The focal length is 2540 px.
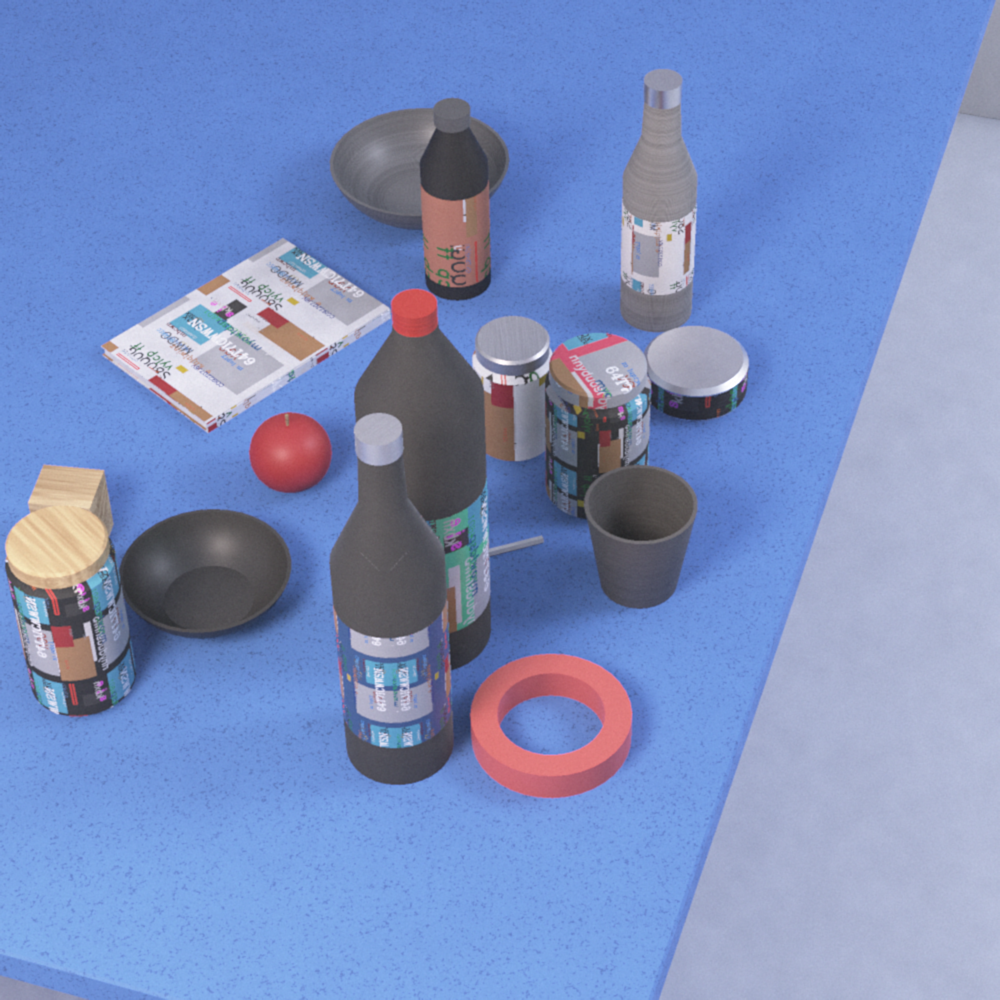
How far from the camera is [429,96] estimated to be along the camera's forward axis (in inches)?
92.91

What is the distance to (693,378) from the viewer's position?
6.618ft

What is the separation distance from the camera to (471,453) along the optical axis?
171.5cm

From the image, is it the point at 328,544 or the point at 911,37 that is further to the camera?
the point at 911,37

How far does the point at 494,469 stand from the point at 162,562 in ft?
0.896

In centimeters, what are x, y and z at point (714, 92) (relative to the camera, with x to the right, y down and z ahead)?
(19.9, -37.7, 235.6)

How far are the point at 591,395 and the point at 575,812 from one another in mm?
313

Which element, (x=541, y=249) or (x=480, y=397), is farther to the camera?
(x=541, y=249)

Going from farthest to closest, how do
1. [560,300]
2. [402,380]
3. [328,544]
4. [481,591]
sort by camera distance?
[560,300] → [328,544] → [481,591] → [402,380]

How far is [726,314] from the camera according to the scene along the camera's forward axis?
2.127 meters

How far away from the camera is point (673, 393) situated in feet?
6.602

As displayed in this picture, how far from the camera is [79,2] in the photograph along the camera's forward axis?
2484mm

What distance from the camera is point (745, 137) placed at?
2305mm

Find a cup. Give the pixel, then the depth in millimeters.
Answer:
(640,518), 1904 millimeters

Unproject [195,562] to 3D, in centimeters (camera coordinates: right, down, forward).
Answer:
(-23.0, 4.7, 192.0)

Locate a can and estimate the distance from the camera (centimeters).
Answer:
(696, 373), 202.1 centimeters

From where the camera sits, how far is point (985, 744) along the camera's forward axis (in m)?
2.670

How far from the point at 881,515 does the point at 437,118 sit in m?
1.057

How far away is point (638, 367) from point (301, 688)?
34.3cm
